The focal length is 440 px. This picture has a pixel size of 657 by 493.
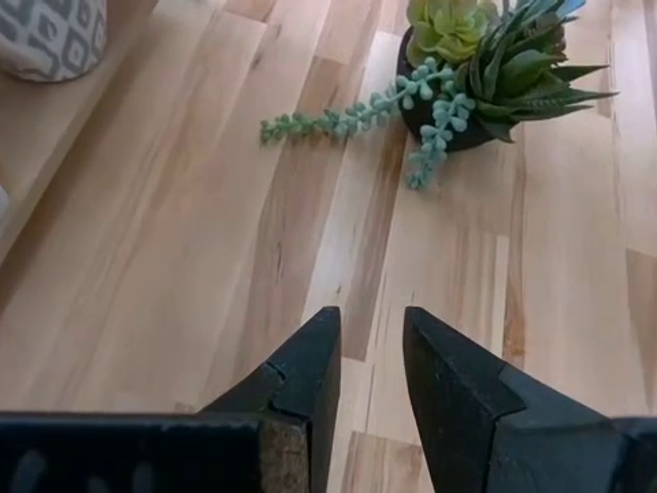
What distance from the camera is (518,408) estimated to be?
60 millimetres

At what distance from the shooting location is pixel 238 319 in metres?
0.27

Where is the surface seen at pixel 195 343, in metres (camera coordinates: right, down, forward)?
(-0.078, 0.056, 0.259)

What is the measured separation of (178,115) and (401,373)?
234 mm

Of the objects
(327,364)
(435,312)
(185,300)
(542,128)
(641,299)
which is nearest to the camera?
(327,364)

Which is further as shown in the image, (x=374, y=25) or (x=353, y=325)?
(x=374, y=25)

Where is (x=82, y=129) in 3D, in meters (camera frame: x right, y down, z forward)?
(-0.166, -0.079, 0.302)

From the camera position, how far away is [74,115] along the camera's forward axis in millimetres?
256

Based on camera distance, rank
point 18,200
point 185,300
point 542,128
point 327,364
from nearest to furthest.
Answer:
point 327,364 < point 18,200 < point 185,300 < point 542,128

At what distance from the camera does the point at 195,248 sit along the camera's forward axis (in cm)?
28.2

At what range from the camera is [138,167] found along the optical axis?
0.978ft

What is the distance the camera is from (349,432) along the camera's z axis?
252 millimetres

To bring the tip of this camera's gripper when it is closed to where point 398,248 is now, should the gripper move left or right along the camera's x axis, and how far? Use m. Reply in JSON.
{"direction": "right", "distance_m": 0.036}

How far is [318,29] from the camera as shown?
1.225 feet

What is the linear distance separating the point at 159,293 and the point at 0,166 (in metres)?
0.10

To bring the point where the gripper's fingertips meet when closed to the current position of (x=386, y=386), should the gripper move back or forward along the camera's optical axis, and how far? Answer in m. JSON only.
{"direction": "forward", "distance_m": 0.156}

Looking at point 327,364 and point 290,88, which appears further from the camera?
point 290,88

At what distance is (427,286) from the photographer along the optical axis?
0.970ft

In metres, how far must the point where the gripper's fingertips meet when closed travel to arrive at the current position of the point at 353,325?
0.17

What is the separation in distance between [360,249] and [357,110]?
10.0 centimetres

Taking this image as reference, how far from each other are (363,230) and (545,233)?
139 mm

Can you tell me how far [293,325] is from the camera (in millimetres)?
272

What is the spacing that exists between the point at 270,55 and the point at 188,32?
66mm

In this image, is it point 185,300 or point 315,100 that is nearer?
point 185,300

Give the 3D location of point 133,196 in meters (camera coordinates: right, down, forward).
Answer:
(-0.126, -0.032, 0.289)

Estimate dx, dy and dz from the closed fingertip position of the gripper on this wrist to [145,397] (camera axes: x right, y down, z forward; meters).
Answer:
(-0.113, 0.063, 0.135)

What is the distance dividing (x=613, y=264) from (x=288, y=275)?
0.24 m
